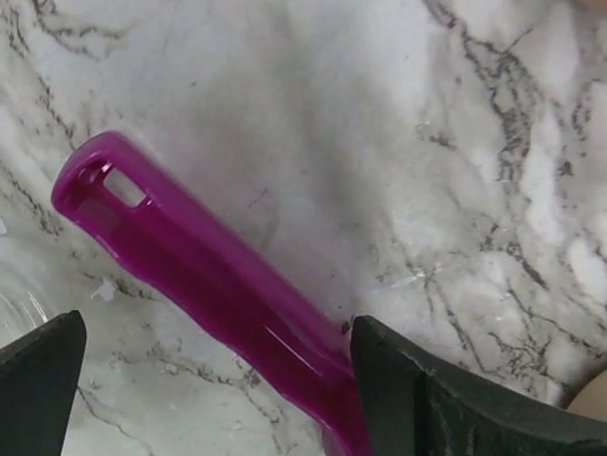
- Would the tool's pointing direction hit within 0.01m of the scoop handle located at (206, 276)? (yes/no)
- No
